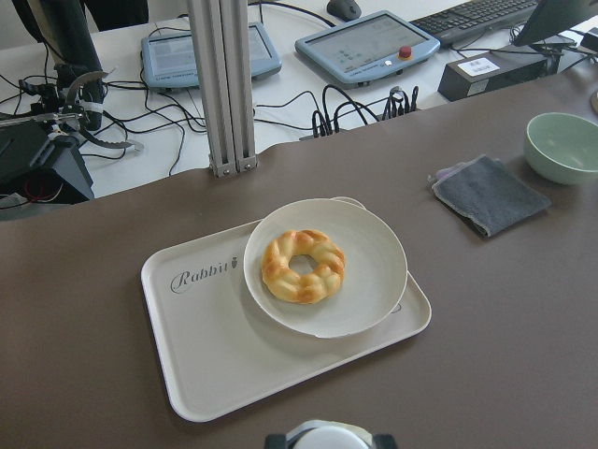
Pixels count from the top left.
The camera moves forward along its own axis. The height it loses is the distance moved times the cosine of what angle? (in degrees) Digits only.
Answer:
41
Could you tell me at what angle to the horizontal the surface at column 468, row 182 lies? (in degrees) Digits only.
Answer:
4
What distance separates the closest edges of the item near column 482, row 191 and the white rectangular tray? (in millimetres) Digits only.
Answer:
151
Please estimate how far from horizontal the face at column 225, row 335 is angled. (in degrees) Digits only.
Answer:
1
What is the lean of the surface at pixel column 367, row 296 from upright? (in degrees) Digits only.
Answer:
89
